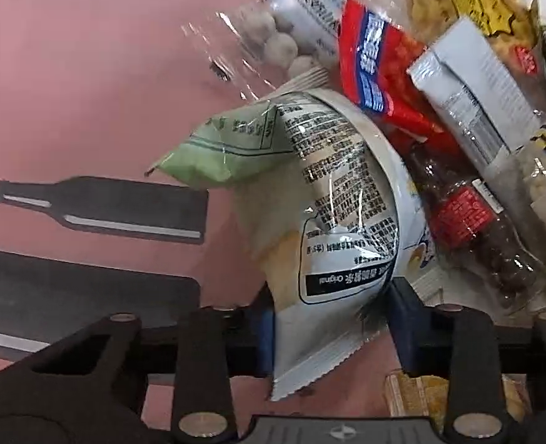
Say the depth of the spot at column 410, row 261. (in mm) Number only.
139
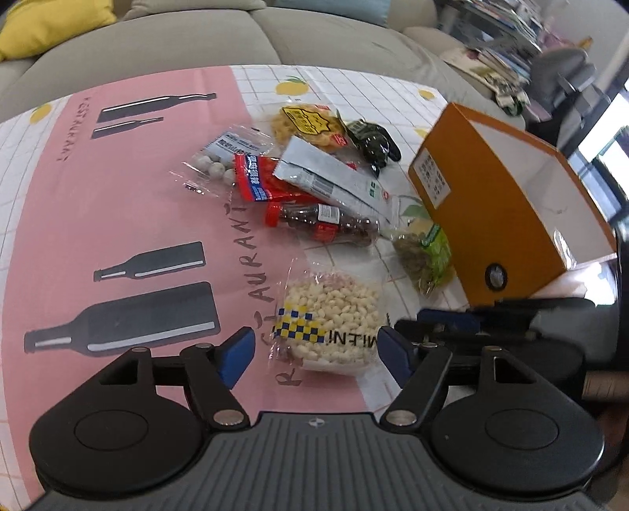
Say the depth of the spot at column 516, row 147. (in mm) Number only.
336
